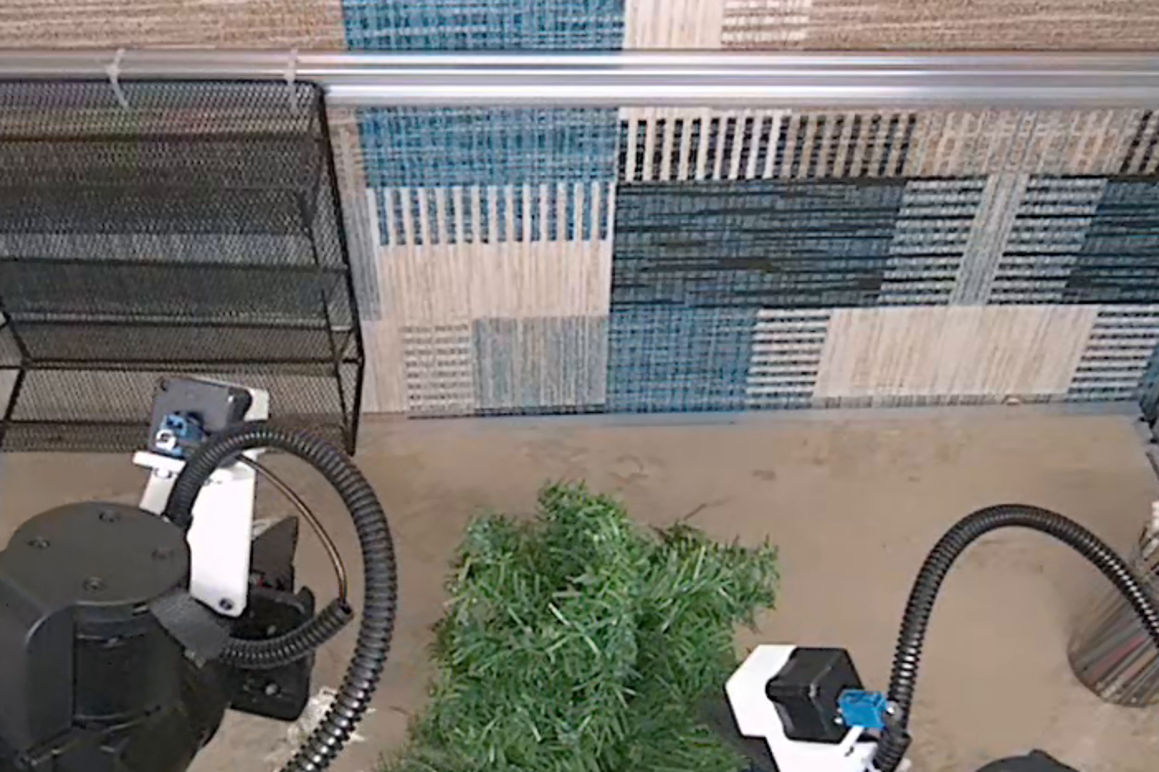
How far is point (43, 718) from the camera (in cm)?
39.1
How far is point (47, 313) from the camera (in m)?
1.162
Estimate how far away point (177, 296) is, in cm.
115.3
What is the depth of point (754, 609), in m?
0.769
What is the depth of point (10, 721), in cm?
38.9
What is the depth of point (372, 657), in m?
0.374
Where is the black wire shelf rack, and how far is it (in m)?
(93, 265), 1.131 m
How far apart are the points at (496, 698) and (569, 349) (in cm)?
60.3
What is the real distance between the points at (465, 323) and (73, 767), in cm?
82.4
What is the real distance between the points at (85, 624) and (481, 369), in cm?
87.1
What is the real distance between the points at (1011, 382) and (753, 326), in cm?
27.8
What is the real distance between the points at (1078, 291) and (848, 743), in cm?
83.0
